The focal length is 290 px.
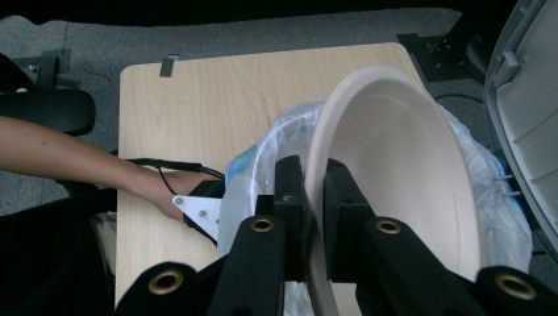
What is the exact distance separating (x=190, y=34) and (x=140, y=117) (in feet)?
3.562

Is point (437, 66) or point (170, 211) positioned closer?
point (170, 211)

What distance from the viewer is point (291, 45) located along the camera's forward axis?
4.746 ft

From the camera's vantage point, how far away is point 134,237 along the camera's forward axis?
16.68 inches

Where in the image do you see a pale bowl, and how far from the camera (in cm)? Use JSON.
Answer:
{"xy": [402, 171], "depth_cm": 18.9}

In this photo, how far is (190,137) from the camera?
50.1 cm

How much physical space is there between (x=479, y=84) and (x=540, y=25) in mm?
1657

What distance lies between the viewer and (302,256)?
78mm

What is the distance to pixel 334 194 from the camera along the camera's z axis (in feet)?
0.266

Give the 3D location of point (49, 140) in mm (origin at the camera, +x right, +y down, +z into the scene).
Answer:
(-291, -22, 361)

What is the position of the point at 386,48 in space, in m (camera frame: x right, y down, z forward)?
(0.238, -0.243, 0.631)

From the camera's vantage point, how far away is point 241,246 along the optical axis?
6.3 centimetres

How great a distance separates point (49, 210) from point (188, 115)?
0.331 m

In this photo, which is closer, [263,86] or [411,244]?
[411,244]

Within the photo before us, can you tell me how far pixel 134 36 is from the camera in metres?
1.413

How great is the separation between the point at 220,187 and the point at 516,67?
0.967 feet

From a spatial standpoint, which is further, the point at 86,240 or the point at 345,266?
the point at 86,240

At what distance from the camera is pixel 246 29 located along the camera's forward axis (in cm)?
145.6
